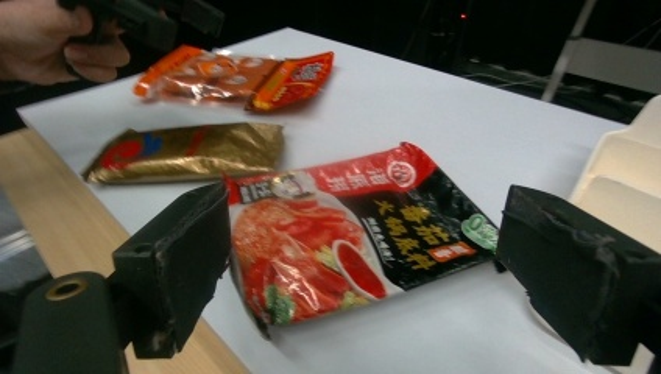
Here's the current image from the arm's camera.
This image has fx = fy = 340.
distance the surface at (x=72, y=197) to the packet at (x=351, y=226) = 0.302 m
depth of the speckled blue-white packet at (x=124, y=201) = not visible
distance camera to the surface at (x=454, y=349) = 0.217 m
